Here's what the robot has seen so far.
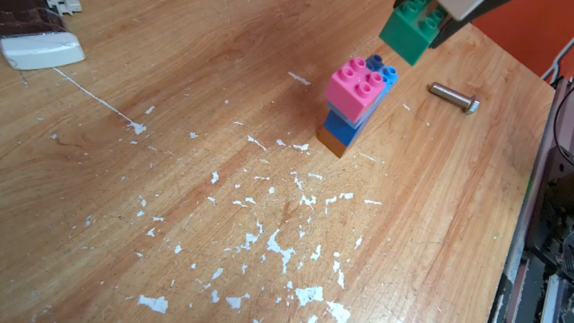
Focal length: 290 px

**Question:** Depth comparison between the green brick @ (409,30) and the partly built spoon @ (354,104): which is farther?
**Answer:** The partly built spoon

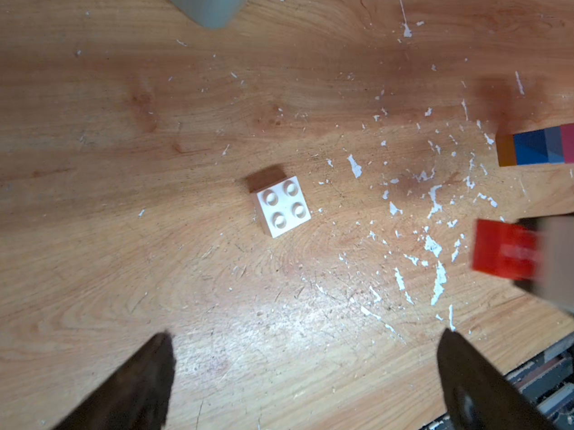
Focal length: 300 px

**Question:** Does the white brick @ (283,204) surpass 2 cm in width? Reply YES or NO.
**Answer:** YES

